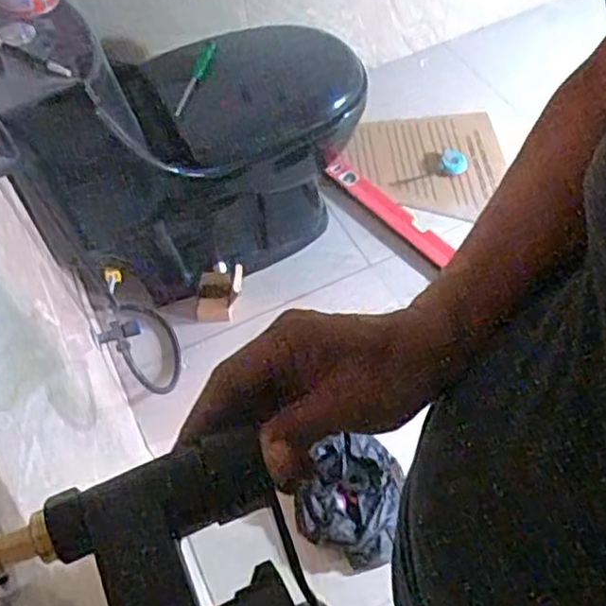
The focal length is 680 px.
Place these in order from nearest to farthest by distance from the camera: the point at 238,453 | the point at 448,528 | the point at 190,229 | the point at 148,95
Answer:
the point at 238,453
the point at 448,528
the point at 148,95
the point at 190,229

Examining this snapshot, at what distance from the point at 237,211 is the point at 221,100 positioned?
0.23 metres

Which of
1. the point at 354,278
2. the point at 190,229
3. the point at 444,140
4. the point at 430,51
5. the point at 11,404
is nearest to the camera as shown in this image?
the point at 11,404

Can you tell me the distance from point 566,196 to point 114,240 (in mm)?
996

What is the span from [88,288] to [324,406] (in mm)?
986

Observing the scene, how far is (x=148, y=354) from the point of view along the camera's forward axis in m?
1.39

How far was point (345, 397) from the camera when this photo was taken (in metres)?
0.37

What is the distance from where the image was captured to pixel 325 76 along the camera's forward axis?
1.30 m

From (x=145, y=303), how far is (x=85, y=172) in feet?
1.19

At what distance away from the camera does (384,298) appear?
147.1cm

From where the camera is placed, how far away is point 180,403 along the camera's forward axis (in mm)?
1343

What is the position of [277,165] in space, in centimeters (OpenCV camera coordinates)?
(-4.8, -26.0, 126.5)

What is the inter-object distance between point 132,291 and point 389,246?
1.887 ft

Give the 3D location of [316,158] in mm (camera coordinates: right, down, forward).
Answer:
(26, -282, 1303)

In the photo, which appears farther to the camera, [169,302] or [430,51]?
[430,51]

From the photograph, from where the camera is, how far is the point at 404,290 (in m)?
1.47

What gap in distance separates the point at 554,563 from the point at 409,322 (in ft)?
0.49

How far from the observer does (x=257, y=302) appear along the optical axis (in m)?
1.45

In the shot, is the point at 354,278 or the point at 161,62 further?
the point at 354,278

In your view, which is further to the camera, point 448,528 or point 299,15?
point 299,15

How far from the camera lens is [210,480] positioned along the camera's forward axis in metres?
0.35

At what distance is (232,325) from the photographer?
1452mm

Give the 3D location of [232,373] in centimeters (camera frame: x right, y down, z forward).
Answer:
(-3.7, 3.7, 35.7)
